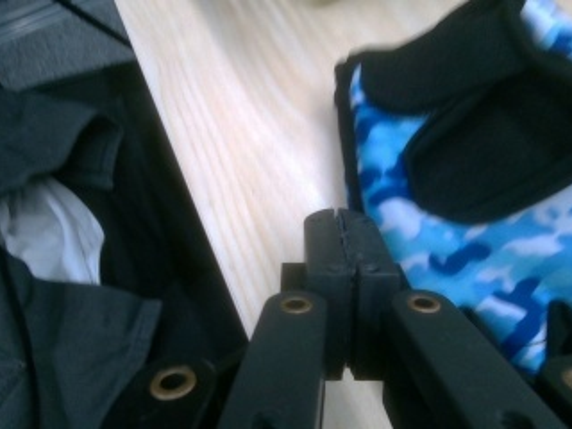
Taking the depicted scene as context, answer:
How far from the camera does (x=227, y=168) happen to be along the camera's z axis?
0.485 feet

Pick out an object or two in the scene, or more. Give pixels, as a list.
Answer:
- glove (538,179)

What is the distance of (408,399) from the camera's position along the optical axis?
0.215 feet

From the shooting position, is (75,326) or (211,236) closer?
(211,236)

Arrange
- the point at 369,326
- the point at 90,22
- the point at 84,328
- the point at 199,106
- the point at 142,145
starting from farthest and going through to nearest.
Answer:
the point at 90,22, the point at 142,145, the point at 84,328, the point at 199,106, the point at 369,326

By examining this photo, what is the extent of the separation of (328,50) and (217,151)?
6.4 cm

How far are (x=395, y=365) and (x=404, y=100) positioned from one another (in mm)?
91

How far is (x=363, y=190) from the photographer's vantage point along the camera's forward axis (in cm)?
13.0

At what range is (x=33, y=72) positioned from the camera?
1039 millimetres

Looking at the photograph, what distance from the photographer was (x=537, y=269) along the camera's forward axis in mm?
117

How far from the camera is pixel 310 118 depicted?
0.15m

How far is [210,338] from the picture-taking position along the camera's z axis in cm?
23.1

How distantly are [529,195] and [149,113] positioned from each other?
234mm

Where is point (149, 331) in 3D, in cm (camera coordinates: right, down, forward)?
(-7.7, 6.6, 22.0)

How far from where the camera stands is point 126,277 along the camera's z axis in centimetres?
23.7

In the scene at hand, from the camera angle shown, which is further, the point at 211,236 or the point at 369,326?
the point at 211,236

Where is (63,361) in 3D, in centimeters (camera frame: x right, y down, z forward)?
(-11.6, 7.7, 20.6)

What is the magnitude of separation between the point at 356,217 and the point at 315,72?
8.6 cm
